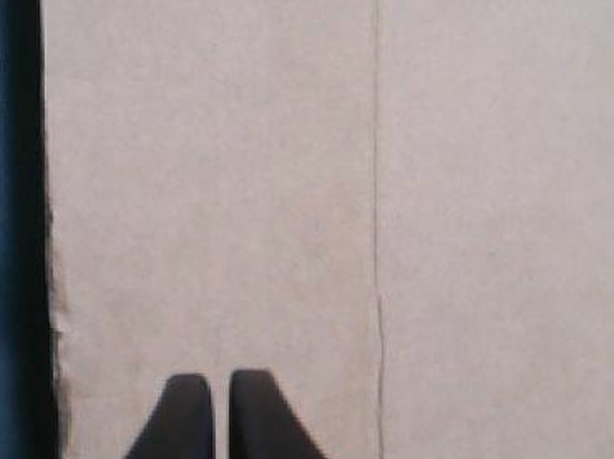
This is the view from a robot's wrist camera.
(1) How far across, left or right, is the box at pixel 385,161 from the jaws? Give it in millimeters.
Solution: About 48 mm to the right.
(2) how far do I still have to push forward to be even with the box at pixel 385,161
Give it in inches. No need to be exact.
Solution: 5 in more.
